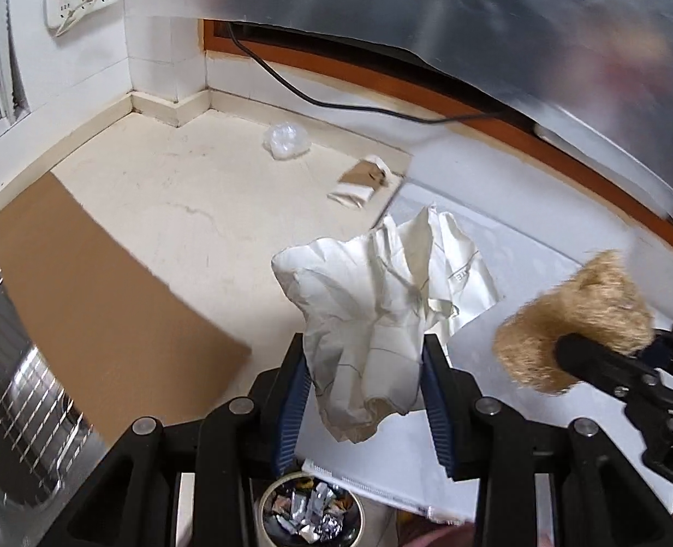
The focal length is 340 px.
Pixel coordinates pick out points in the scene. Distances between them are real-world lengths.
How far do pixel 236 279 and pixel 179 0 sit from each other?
413 mm

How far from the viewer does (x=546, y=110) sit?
0.28 metres

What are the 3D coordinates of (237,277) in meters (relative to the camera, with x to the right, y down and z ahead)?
(-0.100, 0.004, 0.328)

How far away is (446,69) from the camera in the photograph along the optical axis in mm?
304

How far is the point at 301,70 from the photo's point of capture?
0.43 metres

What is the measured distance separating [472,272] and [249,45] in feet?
1.65

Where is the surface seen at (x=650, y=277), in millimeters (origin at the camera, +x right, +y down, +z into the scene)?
(492, 16, 357)

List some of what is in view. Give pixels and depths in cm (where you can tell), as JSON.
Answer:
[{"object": "torn brown-and-white paper scrap", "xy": [362, 181], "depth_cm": 43.3}, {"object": "grey plastic sheet", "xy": [539, 6], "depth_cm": 20.8}, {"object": "brown cardboard sheet", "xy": [101, 301], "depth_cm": 27.9}, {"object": "trash bin", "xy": [310, 520], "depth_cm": 64.1}, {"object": "crumpled clear plastic ball", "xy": [285, 141]}, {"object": "crumpled white paper wad", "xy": [375, 311], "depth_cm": 12.2}]

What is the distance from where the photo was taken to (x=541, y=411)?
11.16 inches

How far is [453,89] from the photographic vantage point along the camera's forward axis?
36.1 centimetres

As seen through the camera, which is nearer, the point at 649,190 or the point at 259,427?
the point at 259,427

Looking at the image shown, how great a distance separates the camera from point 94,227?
32.9cm

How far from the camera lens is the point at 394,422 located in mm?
268

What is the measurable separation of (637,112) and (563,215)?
19.1 centimetres

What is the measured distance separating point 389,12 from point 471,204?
11.45 inches

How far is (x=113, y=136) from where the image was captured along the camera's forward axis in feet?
1.46

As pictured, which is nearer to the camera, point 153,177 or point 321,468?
point 321,468

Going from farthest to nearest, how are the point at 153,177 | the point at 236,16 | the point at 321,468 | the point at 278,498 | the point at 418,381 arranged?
the point at 278,498
the point at 153,177
the point at 236,16
the point at 321,468
the point at 418,381
